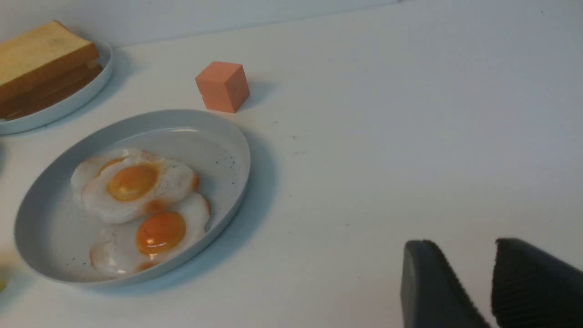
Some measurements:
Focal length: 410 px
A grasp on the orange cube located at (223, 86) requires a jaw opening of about 5 centimetres.
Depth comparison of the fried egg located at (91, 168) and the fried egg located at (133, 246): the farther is the fried egg located at (91, 168).
